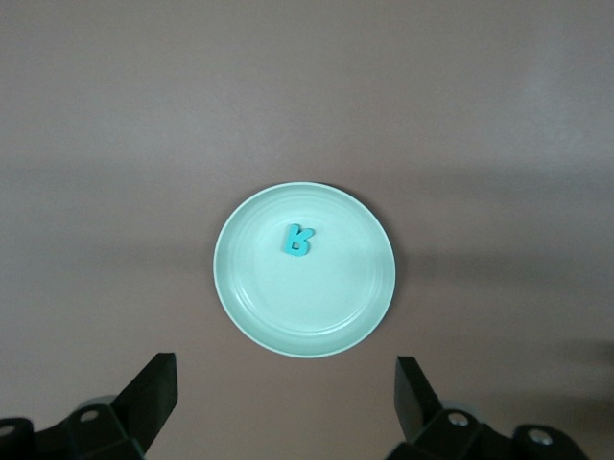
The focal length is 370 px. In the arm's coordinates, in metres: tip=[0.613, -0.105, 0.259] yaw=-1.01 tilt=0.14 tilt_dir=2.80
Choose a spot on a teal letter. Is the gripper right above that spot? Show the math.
Teal letter: pixel (297, 246)
Spot straight below the gripper: (325, 250)
Offset right in the picture ≈ -0.031 m
Offset up in the picture ≈ 0.004 m
Picture right, in the arm's axes = (cos(yaw), sin(yaw)) = (cos(-1.01), sin(-1.01)) = (0.532, -0.847)
Picture up, in the arm's axes = (-sin(yaw), cos(yaw)) = (0.847, 0.532)
Move = offset right × picture right + offset up × picture up = -0.031 × (0.532, -0.847) + 0.004 × (0.847, 0.532) = (-0.013, 0.028) m
Target = tip + move = (0.613, -0.105) + (-0.013, 0.028) = (0.600, -0.077) m
Length of the move = √((-0.013)² + 0.028²) = 0.031 m
Lined up (within 0.02 m)? 0.031 ≥ 0.02, so no
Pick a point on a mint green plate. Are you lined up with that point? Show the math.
Mint green plate: pixel (310, 306)
Spot straight below the gripper: (325, 250)
Offset right in the picture ≈ -0.018 m
Offset up in the picture ≈ -0.067 m
Picture right, in the arm's axes = (cos(yaw), sin(yaw)) = (cos(-1.01), sin(-1.01)) = (0.532, -0.847)
Picture up, in the arm's axes = (-sin(yaw), cos(yaw)) = (0.847, 0.532)
Move = offset right × picture right + offset up × picture up = -0.018 × (0.532, -0.847) + (-0.067) × (0.847, 0.532) = (-0.066, -0.020) m
Target = tip + move = (0.613, -0.105) + (-0.066, -0.020) = (0.547, -0.125) m
Length of the move = √((-0.066)² + (-0.020)²) = 0.069 m
Lined up (within 0.02 m)? 0.069 ≥ 0.02, so no
